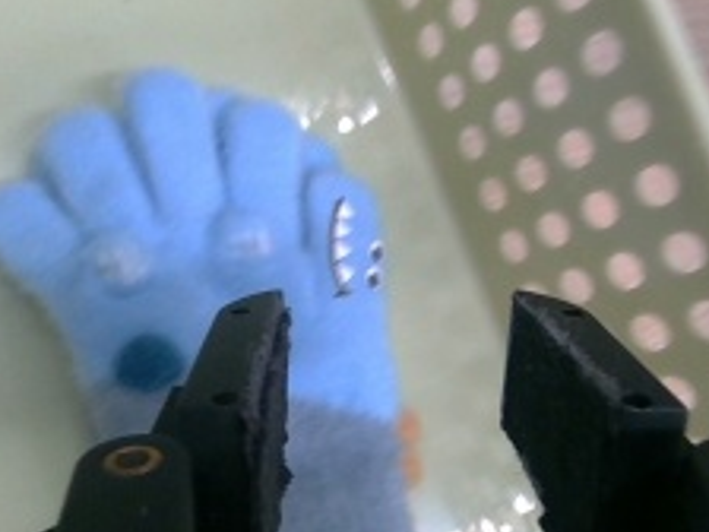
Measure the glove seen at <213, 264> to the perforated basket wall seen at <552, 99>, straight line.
~87 mm
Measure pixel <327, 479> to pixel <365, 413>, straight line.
~18 mm
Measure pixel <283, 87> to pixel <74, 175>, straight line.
~71 mm
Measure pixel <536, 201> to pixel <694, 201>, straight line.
~42 mm
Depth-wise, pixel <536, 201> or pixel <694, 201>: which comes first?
pixel <694, 201>
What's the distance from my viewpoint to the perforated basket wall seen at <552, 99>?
~163 mm
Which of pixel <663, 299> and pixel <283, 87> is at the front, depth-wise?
pixel <663, 299>
